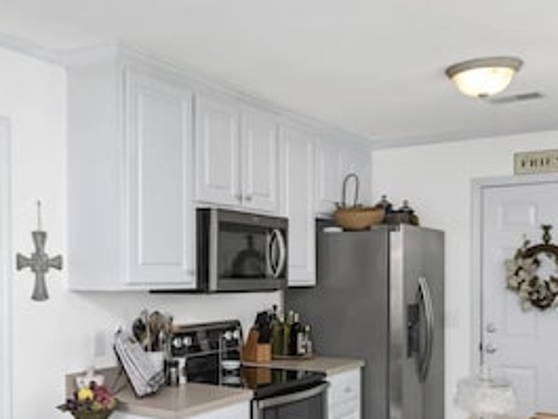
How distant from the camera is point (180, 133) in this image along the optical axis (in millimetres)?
3480

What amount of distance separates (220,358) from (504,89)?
82.2 inches

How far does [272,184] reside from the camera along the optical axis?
4249 millimetres

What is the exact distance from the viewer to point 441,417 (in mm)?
5027

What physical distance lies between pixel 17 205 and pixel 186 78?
3.44 feet

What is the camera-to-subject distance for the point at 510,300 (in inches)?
199

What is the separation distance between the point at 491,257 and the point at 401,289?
0.96m

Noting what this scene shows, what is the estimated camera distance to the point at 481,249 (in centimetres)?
518

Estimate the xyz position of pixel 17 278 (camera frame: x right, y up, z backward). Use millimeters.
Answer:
(-1085, -285, -2932)

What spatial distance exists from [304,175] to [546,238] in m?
1.65

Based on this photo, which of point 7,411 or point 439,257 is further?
point 439,257

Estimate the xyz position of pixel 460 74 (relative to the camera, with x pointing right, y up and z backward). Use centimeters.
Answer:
(81, 60, -358)

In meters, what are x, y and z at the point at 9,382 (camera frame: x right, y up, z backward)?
(-1.10, -0.70, -2.85)

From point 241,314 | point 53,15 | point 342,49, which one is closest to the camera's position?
point 53,15

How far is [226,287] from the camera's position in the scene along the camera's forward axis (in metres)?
3.70

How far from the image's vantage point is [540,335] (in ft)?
16.2

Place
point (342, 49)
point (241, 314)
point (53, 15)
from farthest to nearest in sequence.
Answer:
point (241, 314) → point (342, 49) → point (53, 15)

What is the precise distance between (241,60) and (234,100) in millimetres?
539

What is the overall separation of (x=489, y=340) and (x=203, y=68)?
2833 mm

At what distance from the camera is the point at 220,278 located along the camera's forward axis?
3658 millimetres

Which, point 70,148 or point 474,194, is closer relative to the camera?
point 70,148

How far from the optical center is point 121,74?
3139mm
